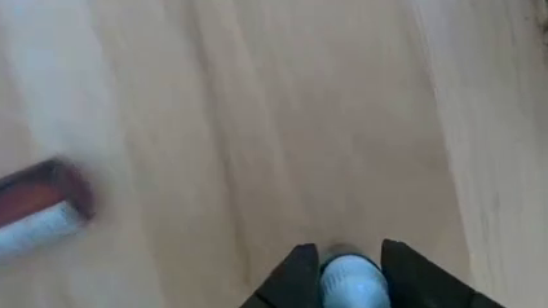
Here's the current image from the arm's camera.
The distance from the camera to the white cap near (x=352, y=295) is 7.9cm.
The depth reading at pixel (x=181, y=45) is 12.2cm.
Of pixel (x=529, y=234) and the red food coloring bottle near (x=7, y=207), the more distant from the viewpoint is pixel (x=529, y=234).
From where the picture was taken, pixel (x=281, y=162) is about 12.3cm away.
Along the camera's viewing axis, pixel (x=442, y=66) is 12.7cm out.
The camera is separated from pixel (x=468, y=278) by 12.5cm.
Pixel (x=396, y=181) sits 12.5cm from the camera.
